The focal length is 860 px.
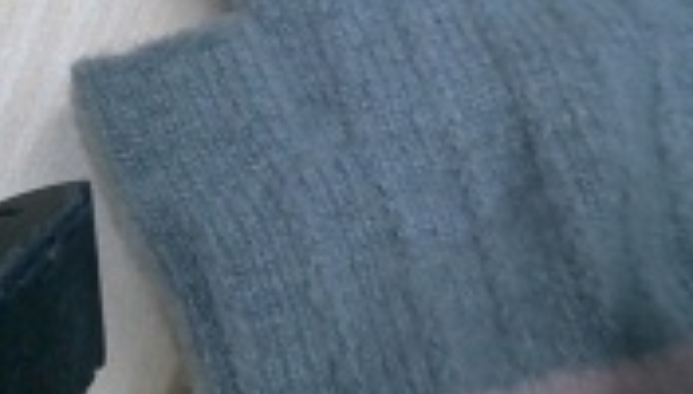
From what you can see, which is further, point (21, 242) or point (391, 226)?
point (391, 226)

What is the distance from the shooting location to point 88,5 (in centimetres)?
14.8

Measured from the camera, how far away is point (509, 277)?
0.115m

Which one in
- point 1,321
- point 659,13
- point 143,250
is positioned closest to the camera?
point 1,321

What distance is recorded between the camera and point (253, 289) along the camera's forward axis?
10.8 centimetres

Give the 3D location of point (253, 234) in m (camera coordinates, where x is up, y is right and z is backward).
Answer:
(-0.005, -0.013, -0.117)

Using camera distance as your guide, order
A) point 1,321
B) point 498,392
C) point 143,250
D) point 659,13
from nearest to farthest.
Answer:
point 1,321 → point 498,392 → point 143,250 → point 659,13

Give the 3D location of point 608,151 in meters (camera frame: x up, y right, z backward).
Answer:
(0.007, 0.040, -0.129)

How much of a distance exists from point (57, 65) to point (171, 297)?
47 mm

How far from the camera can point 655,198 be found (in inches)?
4.92

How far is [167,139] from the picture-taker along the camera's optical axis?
120mm

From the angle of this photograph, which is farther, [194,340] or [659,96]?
[659,96]

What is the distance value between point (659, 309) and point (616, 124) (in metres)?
0.034

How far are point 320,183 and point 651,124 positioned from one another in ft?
0.181

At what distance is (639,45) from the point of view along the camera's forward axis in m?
0.146

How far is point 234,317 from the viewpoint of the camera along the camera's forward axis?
0.106 metres

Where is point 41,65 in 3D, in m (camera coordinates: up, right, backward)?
(0.022, -0.051, -0.144)

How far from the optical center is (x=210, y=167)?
0.119 m

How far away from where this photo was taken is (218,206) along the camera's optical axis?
123mm

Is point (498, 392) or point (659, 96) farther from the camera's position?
point (659, 96)

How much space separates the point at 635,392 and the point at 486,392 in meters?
0.019

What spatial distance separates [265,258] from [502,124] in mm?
47
